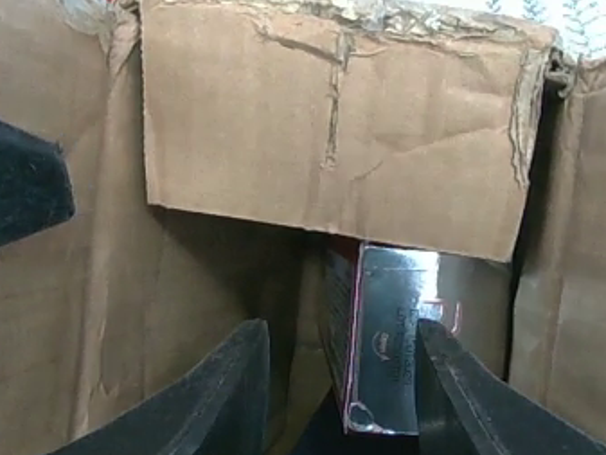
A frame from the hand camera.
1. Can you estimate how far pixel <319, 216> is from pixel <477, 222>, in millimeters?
35 mm
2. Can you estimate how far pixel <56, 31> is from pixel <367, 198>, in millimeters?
71 mm
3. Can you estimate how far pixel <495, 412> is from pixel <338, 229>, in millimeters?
74 mm
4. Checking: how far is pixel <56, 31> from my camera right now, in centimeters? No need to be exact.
14 cm
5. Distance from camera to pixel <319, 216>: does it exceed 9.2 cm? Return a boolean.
true
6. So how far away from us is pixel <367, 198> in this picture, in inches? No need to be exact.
6 in
